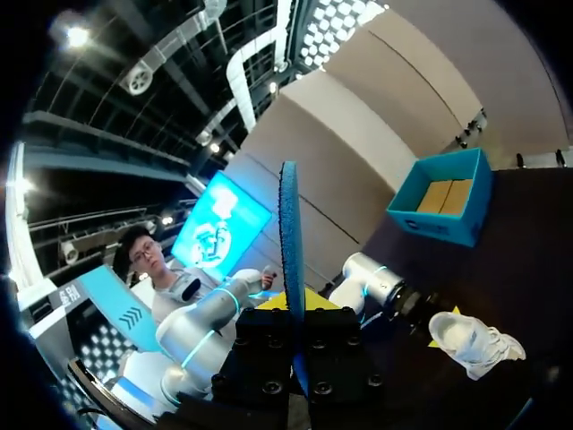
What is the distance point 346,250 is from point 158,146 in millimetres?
6759

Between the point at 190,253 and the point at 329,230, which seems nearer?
the point at 190,253

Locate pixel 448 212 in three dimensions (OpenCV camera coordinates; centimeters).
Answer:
(55.7, -2.9, 54.3)

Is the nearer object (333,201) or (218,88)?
(333,201)

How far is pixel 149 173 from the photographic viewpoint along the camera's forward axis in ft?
15.361

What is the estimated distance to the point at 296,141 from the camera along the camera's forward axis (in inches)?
65.42

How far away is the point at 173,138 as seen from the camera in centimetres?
535.5

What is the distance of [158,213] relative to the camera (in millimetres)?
5672

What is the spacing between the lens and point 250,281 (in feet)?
2.097

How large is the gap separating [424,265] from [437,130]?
2119 mm

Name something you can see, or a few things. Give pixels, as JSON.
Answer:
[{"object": "sneaker", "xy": [470, 339]}]

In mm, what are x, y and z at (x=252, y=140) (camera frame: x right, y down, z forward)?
(-466, -800, 1723)

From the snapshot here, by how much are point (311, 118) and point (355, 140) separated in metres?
0.465

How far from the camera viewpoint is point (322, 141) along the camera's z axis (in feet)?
5.309

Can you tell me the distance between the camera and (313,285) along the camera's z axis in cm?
226.8

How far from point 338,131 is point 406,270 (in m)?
1.383

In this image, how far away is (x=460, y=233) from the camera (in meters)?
0.389

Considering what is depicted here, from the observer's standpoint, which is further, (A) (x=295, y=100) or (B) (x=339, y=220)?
(B) (x=339, y=220)
